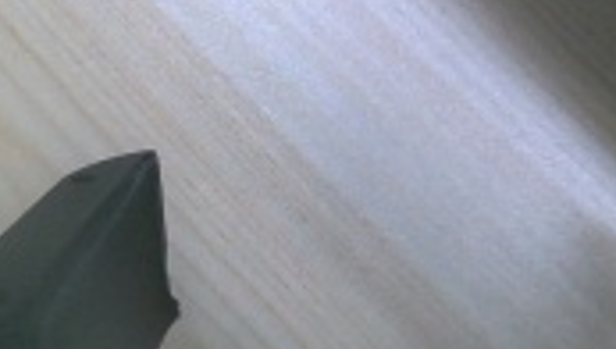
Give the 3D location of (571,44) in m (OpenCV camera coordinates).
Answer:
(0.048, -0.024, 0.137)

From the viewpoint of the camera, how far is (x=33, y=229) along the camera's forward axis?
82 mm

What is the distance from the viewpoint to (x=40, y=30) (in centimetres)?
15.2

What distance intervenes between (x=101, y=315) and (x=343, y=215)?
62mm

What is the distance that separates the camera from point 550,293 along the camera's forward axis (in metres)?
0.130

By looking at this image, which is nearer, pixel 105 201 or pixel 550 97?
pixel 105 201

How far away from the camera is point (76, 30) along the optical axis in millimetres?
151

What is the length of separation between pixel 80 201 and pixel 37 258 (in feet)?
0.040

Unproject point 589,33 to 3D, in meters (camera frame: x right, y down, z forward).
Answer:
(0.051, -0.026, 0.136)

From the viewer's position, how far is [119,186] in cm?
9.0

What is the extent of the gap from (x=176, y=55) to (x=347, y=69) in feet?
0.106

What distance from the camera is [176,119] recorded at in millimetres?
145

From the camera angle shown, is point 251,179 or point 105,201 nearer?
point 105,201

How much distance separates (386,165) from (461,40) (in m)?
0.027

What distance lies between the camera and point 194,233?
14.1 cm

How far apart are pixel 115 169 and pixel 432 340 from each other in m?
0.064

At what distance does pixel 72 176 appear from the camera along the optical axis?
95 mm

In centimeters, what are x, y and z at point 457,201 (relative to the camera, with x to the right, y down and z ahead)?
(2.7, 0.5, 13.5)

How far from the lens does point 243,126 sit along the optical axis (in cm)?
14.3

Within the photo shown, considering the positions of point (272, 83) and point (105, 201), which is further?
point (272, 83)

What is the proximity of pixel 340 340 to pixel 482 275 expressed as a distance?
27mm
